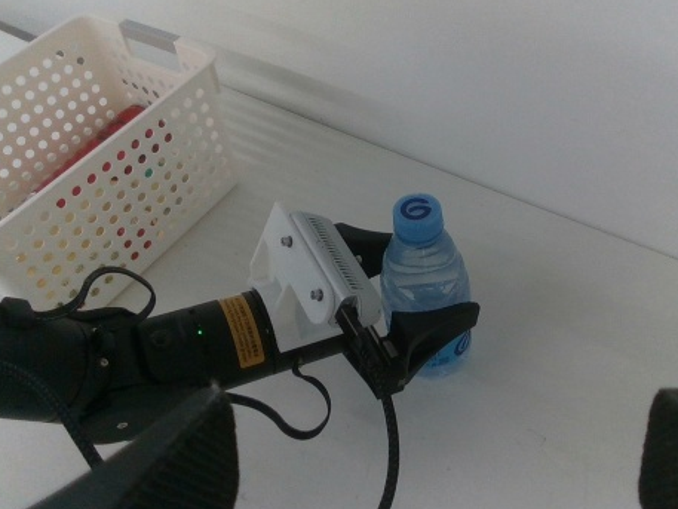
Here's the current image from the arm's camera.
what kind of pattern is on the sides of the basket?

it has rows of small round holes all over its sides.

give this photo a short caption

black robot gripper holding a water bottle

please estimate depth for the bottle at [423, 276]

Approx. 43.7 cm.

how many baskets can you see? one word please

one

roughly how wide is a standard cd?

a standard cd is about 12 centimetres across.

